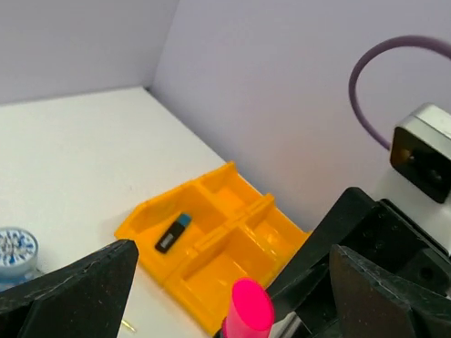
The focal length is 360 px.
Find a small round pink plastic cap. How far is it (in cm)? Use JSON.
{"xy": [248, 324], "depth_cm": 14.5}
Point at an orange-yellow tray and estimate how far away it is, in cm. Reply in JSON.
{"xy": [238, 236], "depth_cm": 67.8}
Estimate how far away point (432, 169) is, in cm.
18.7
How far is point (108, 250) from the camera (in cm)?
12.8
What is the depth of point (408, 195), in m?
0.21
